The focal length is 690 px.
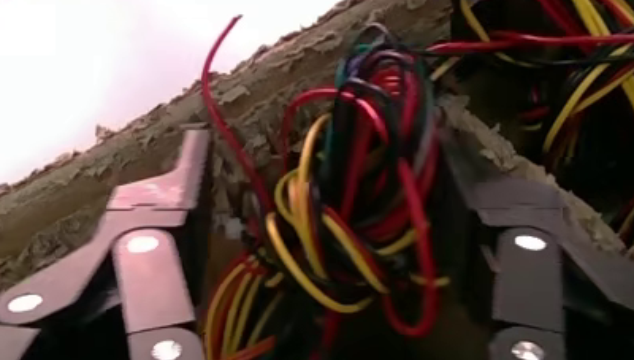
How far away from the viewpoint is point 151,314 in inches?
3.94

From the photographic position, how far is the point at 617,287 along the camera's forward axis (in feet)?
0.34

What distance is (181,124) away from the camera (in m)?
0.19

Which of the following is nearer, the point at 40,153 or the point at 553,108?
the point at 553,108

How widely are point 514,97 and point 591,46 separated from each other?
0.03 metres

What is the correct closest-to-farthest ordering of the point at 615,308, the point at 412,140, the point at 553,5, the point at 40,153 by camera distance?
the point at 615,308, the point at 412,140, the point at 553,5, the point at 40,153

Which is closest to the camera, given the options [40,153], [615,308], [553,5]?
[615,308]

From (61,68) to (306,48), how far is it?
1.890 feet

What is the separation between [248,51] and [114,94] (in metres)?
0.13

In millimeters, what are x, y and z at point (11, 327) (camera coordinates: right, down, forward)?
(-44, 21, 98)

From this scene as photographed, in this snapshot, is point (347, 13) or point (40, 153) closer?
point (347, 13)

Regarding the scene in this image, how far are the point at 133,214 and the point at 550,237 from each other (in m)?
0.07

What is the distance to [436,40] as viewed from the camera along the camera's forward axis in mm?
200

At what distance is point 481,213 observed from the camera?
122 millimetres

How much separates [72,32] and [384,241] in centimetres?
67.4

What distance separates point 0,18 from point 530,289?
32.51 inches

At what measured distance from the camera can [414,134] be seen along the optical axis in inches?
5.70

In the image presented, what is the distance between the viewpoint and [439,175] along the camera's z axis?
0.14m

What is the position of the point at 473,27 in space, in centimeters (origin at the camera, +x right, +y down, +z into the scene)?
(4.1, -4.0, 18.3)

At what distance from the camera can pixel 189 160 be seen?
14.8cm

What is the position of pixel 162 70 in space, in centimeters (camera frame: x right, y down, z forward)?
(-14.9, -10.5, 65.3)

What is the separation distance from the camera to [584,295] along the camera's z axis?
10.8 cm
